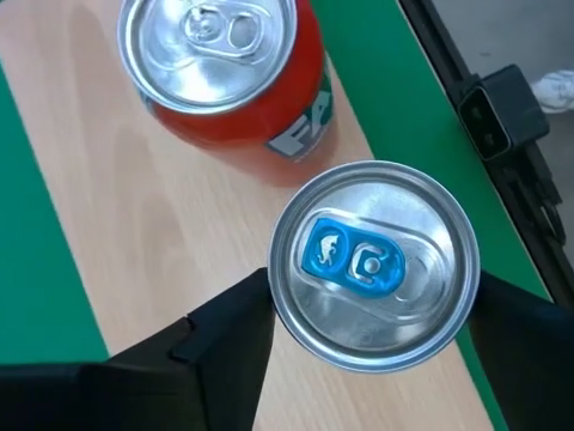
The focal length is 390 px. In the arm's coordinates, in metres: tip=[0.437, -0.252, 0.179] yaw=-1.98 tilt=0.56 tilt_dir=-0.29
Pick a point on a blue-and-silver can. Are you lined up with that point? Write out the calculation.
Blue-and-silver can: at (374, 263)
Going straight down, the gripper lands at: (370, 286)
Offset right in the image ≈ 0.001 m
Offset up in the image ≈ 0.005 m
Image right, in the arm's axes = (cos(yaw), sin(yaw)) = (cos(-1.98), sin(-1.98)) = (-0.398, -0.917)
Image up, in the arm's axes = (-sin(yaw), cos(yaw)) = (0.917, -0.398)
Move = offset right × image right + offset up × image up = 0.001 × (-0.398, -0.917) + 0.005 × (0.917, -0.398) = (0.004, -0.003) m
Target = tip + move = (0.437, -0.252) + (0.004, -0.003) = (0.441, -0.255) m
Length of the move = √(0.004² + (-0.003)²) = 0.005 m
Lined up (within 0.02 m)? 0.005 < 0.02, so yes
